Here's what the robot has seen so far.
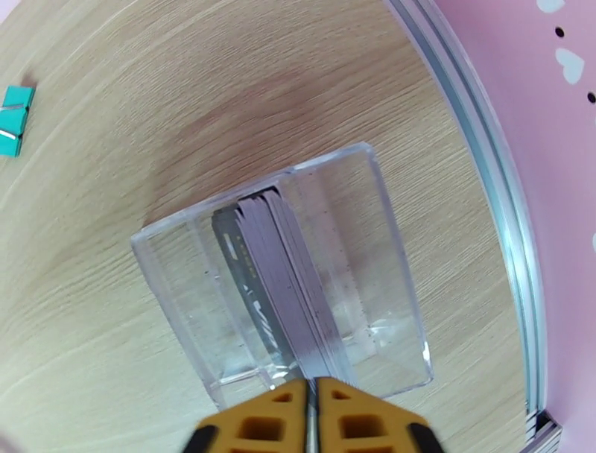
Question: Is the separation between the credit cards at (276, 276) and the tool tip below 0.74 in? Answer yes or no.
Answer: no

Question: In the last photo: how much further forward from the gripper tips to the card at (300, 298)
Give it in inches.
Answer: approx. 0.8 in

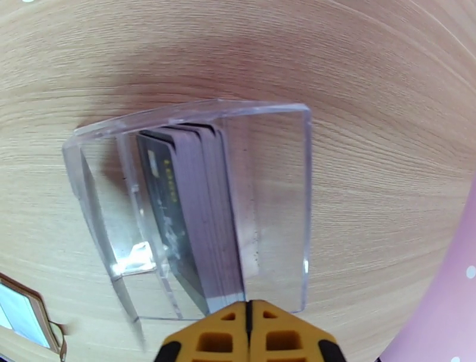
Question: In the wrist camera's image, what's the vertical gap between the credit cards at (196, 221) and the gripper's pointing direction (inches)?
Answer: up 1.5 in

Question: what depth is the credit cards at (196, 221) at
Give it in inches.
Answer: approx. 3.1 in

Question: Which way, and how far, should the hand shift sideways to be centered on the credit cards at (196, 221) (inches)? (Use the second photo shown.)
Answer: left 0.7 in

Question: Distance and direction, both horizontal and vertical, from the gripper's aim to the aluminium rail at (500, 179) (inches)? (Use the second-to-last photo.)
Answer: right 6.2 in and up 1.0 in

